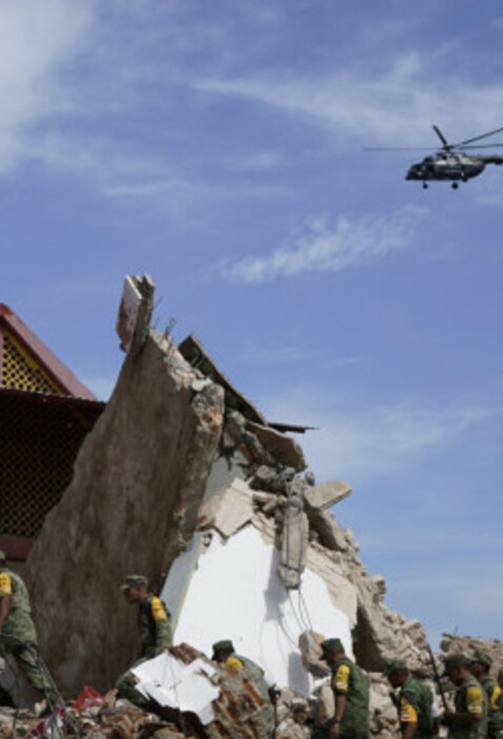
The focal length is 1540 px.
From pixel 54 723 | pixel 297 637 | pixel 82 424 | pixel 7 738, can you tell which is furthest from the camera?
pixel 82 424

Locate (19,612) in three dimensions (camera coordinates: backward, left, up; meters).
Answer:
(-12.98, 1.95, -2.05)

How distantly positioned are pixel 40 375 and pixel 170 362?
21.9 ft

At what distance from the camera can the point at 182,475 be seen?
1483 centimetres

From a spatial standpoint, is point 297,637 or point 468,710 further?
point 297,637

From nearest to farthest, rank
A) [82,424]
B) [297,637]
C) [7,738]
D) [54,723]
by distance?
1. [54,723]
2. [7,738]
3. [297,637]
4. [82,424]

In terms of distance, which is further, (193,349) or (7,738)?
(193,349)

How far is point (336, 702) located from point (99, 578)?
4.97 metres

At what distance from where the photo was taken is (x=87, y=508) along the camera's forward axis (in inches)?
647

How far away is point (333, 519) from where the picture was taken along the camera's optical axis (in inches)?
636

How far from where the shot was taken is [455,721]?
10913 mm

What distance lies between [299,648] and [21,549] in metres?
6.58

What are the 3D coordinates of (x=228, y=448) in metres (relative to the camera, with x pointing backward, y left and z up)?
(-15.79, 0.23, -0.81)

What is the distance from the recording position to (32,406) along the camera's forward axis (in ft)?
68.4

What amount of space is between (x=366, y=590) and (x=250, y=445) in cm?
196

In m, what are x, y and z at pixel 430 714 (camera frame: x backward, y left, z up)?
(-11.20, -1.30, -2.49)

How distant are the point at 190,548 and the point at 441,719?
4131 millimetres

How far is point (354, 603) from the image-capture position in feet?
50.9

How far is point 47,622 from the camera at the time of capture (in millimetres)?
16611

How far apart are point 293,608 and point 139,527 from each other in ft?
5.79

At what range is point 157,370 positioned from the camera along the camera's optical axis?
15.5m

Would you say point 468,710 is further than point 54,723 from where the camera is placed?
Yes

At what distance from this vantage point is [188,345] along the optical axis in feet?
52.5
